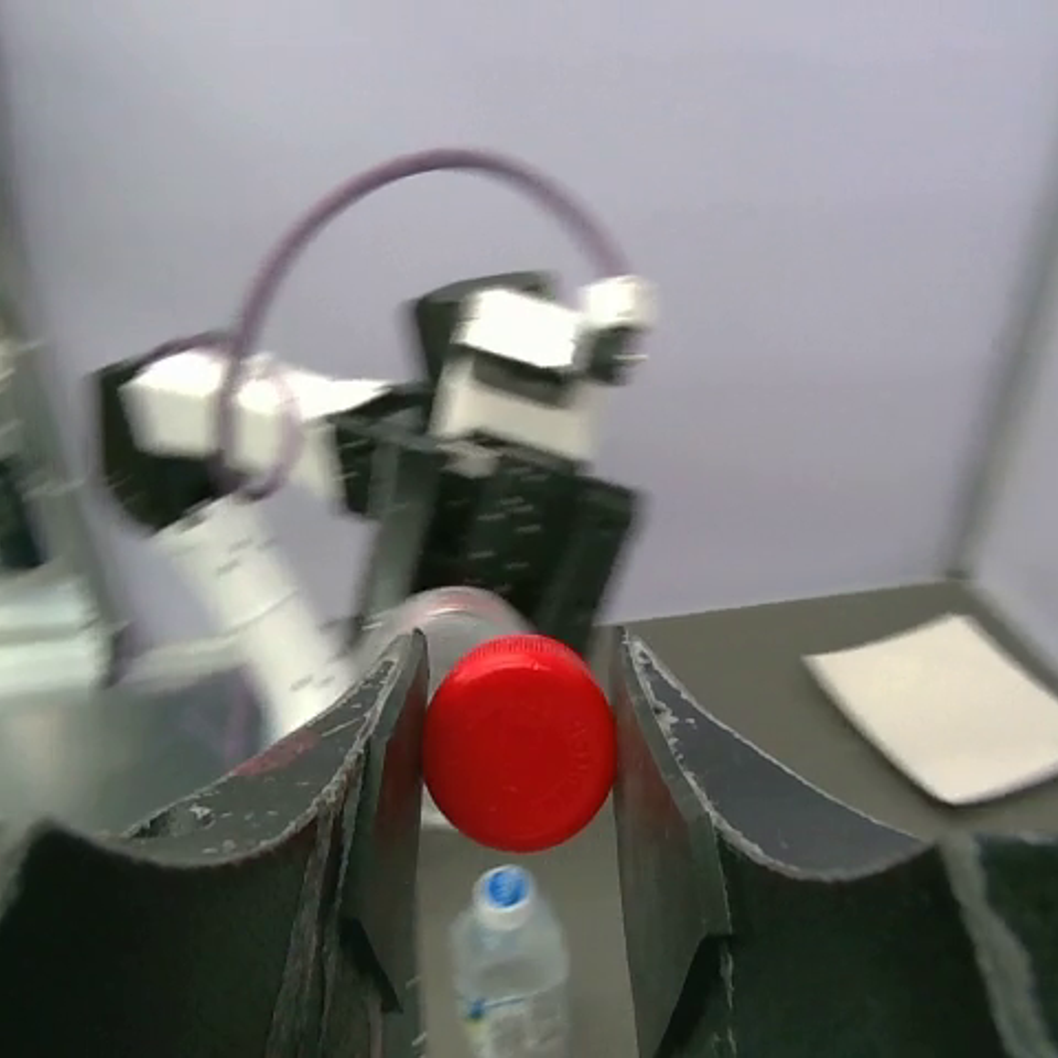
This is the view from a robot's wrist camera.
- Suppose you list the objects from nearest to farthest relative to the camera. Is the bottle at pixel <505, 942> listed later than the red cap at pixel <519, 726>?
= yes
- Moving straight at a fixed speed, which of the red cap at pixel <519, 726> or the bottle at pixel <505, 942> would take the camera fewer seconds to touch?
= the red cap
